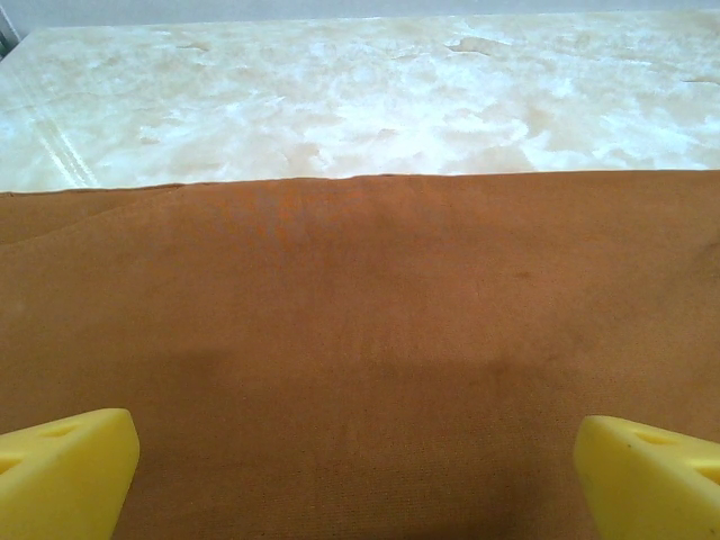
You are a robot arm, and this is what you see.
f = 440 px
* **the surface at (417, 125) observed depth:** 27 centimeters.
* **estimated depth of the surface at (118, 449):** 9 centimeters.
* **the surface at (573, 260) z-depth:** 19 centimeters.
* **the surface at (666, 137) vs the surface at (577, 358) farther:** The surface at (666, 137).
* **larger camera distance the surface at (54, 152) or the surface at (488, 367):** The surface at (54, 152).
